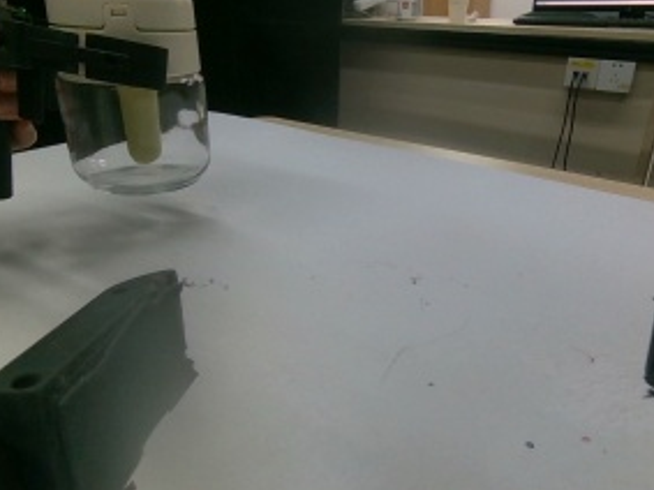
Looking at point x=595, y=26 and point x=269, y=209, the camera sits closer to point x=269, y=209.
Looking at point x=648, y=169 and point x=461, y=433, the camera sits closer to point x=461, y=433.
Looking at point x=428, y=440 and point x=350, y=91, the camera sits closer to point x=428, y=440.
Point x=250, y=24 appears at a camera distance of 1.28 m.
